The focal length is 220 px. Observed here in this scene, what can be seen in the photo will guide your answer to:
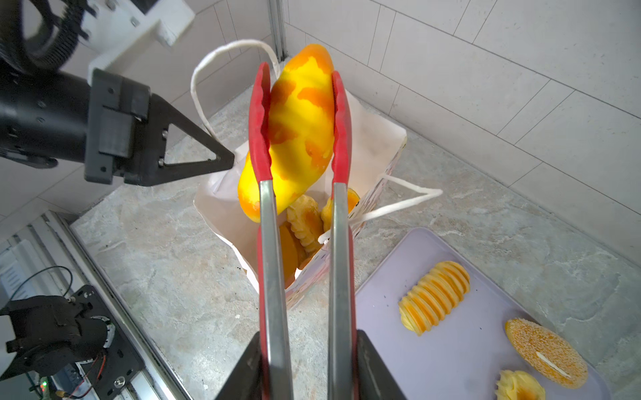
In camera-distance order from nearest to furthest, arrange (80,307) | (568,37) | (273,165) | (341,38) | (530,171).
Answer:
(273,165) → (568,37) → (80,307) → (530,171) → (341,38)

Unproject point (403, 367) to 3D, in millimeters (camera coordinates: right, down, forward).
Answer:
(162, 241, 381)

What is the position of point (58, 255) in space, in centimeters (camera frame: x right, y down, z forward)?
(-52.4, 7.4, 46.9)

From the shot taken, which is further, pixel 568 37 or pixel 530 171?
pixel 530 171

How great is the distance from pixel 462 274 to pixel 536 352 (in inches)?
5.45

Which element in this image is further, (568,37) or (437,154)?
(437,154)

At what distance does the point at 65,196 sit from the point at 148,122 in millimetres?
560

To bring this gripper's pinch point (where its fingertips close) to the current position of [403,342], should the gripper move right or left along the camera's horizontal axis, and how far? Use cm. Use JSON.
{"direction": "right", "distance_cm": 16.8}

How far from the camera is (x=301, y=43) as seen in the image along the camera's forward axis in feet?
2.17

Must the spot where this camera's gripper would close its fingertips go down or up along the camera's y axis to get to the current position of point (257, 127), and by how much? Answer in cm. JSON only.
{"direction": "up", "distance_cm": 9.3}

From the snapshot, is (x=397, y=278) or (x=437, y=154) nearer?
(x=397, y=278)

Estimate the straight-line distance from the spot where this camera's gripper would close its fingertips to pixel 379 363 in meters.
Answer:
0.03

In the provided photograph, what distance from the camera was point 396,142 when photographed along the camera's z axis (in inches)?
9.19

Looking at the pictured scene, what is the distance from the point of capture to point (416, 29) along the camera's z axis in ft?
1.47

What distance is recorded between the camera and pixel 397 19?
0.46 metres

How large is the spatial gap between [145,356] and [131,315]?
3.14 inches

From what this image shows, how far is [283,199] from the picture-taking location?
13.7cm

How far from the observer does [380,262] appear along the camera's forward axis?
0.45 meters

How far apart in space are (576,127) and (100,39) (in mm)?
649

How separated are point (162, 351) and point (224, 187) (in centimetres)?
34.3

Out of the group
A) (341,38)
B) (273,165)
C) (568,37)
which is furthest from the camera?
(341,38)

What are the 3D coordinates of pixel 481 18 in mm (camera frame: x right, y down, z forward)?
(290, -310, 377)

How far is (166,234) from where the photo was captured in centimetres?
48.7

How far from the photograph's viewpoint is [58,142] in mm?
148

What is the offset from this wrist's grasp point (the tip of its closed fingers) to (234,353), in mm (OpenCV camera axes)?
(-130, 176, 303)

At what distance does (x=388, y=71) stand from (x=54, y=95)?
23.27 inches

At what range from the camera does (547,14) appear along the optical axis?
1.083 ft
